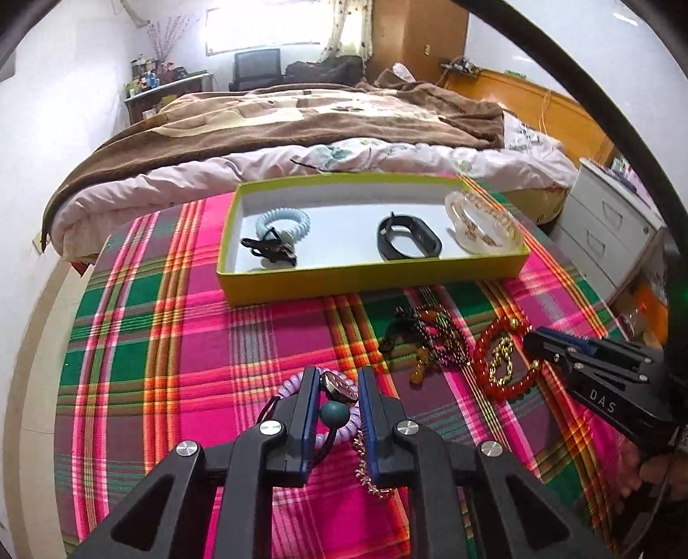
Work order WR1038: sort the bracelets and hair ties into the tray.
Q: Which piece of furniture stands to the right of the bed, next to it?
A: A white cabinet with drawers stands next to the bed on the right.
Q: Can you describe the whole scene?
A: This is a bedroom where a table covered in a bright plaid cloth stands in front of a bed with a brown blanket. A shallow open box and several bracelets and bands are on the table, and black gripper arms reach in from the bottom and the right. A desk and a dark chair are near the window at the back.
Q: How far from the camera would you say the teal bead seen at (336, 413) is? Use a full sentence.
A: The image puts the teal bead seen at (336, 413) at a depth of 9.9 centimeters.
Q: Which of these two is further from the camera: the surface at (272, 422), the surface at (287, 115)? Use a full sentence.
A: In this photo, of the surface at (272, 422) and the surface at (287, 115), the more distant one is the surface at (287, 115).
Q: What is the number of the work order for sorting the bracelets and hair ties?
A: WR1038
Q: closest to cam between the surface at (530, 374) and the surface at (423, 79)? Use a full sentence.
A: Between the surface at (530, 374) and the surface at (423, 79), the lens is nearest to the surface at (530, 374).
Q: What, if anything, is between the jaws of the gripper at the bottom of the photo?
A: A dark teal bead on a dark band is between the jaws, along with part of a light purple coiled band.
